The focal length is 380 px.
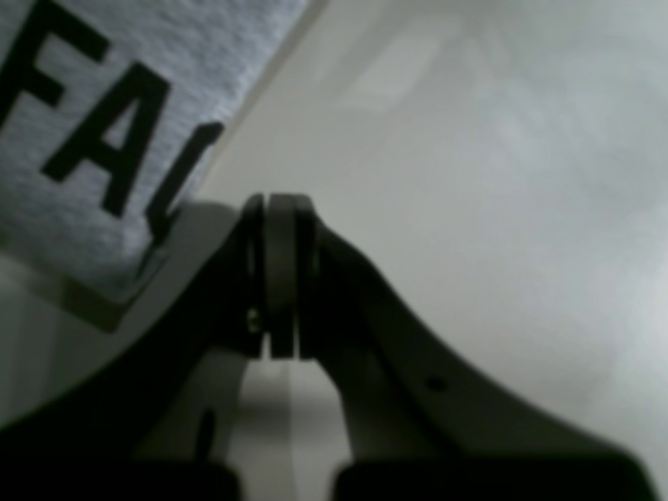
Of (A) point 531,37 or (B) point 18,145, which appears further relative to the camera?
(A) point 531,37

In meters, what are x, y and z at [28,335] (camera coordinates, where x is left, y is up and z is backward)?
(0.113, -0.031, -0.129)

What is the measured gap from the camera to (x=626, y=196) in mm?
142

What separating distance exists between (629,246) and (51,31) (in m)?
0.191

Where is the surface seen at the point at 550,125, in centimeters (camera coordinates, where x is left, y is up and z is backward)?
(-7.4, 4.3, -14.0)

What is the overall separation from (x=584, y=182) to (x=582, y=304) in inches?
1.65

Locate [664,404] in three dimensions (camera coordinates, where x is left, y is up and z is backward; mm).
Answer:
(-114, -53, -144)

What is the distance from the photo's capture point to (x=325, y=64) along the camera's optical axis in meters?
0.136

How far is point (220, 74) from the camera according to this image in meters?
0.103

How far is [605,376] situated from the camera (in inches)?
5.61

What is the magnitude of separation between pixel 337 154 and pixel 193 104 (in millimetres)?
52

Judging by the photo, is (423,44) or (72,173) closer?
(72,173)

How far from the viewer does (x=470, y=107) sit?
0.138 metres

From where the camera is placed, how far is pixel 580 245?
141 mm

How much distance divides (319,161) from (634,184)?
10.8 cm

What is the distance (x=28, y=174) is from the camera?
9.7 centimetres

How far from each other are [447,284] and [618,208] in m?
0.064

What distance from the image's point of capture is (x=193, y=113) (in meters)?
0.103

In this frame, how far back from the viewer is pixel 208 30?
0.327 feet

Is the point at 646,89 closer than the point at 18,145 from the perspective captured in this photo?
No

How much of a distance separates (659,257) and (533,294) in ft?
0.146
